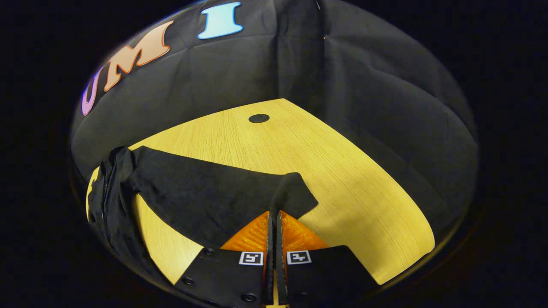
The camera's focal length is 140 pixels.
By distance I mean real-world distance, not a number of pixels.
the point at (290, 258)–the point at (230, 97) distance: 0.611 meters.
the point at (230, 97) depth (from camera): 0.504 meters.
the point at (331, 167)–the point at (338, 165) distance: 0.016 meters.
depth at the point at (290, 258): 0.065 meters.
